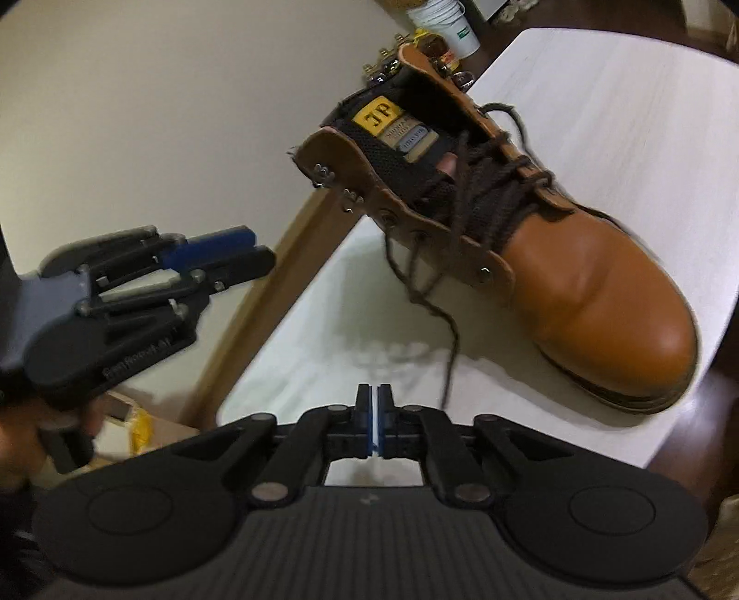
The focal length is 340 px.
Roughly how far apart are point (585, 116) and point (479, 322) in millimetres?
277

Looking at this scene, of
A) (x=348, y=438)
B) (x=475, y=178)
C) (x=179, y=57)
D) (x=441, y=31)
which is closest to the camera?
(x=348, y=438)

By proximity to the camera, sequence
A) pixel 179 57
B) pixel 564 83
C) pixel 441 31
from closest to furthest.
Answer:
1. pixel 564 83
2. pixel 179 57
3. pixel 441 31

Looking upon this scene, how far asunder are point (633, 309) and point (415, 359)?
0.20 meters

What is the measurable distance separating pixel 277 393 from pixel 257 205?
1400 mm

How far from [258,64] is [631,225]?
5.407 ft

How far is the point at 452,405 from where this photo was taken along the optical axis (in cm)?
27.9

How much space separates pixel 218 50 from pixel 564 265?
1.66m

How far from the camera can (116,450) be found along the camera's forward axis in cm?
150.0

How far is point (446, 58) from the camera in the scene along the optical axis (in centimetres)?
141.9

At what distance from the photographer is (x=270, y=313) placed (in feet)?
5.78

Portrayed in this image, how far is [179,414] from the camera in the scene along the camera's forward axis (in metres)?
1.81

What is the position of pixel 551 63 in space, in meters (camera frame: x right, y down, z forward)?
(0.250, -0.355, 0.341)

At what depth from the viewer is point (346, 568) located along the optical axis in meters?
0.04

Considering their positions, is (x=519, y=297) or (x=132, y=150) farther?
(x=132, y=150)

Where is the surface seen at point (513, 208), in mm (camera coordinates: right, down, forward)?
(77, -58, 172)

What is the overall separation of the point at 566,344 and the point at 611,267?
0.05 m

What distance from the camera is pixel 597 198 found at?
0.848 feet

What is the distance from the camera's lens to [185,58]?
1.00 m

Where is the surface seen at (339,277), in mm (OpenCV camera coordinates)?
(-44, -45, 427)

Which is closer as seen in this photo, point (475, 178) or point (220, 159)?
point (475, 178)

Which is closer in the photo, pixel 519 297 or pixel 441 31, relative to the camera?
pixel 519 297

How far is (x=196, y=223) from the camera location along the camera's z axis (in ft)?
4.67
